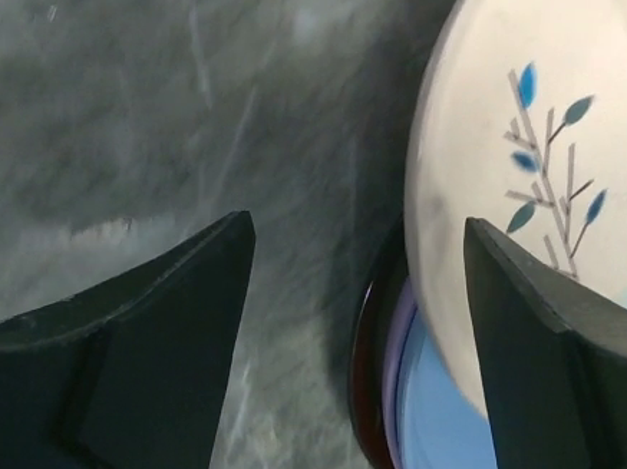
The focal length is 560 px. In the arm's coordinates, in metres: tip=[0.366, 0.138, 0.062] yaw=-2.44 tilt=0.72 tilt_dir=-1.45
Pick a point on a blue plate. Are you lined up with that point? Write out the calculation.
Blue plate: pixel (446, 443)
Spot straight below the gripper: (296, 173)
Gap right in the picture ≈ 0.038 m
Gap up in the picture ≈ -0.092 m
Picture right, in the arm's axes = (cos(yaw), sin(yaw)) = (cos(-2.44), sin(-2.44)) = (-0.764, -0.645)
Picture up, in the arm's axes = (-sin(yaw), cos(yaw)) = (0.645, -0.764)
Move = gap right * picture right + gap up * picture up = 0.038 * (-0.764, -0.645) + (-0.092) * (0.645, -0.764) = (-0.088, 0.046) m
Target = tip + move = (0.366, 0.138) + (-0.088, 0.046) = (0.278, 0.184) m
Distance to move = sqrt((-0.088)^2 + 0.046^2) = 0.099 m
Lined up (within 0.02 m)? 0.099 >= 0.02, so no
